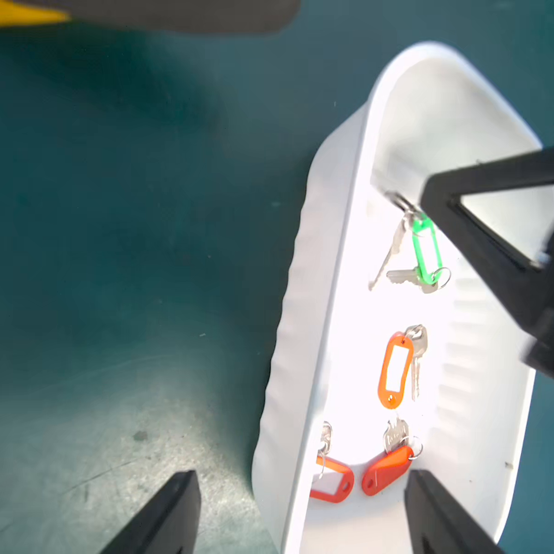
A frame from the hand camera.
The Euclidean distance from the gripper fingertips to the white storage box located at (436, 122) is 148 millimeters.
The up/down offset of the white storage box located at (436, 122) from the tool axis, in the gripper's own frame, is 90 millimeters up.
